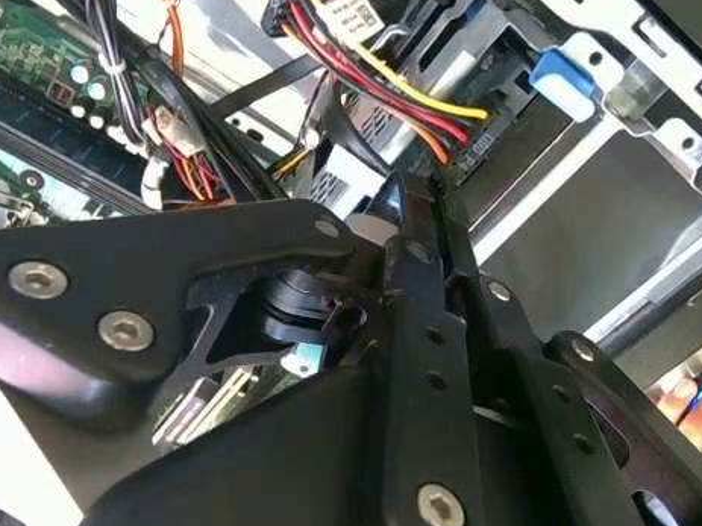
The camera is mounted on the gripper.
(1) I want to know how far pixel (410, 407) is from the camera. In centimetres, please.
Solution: about 7.5 centimetres
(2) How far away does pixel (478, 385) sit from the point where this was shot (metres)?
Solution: about 0.108 metres
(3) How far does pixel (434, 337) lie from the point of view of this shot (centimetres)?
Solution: about 9.2 centimetres
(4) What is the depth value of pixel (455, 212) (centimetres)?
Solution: about 14.6 centimetres
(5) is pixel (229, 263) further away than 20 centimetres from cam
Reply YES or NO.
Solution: NO
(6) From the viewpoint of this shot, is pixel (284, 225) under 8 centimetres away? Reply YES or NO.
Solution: NO
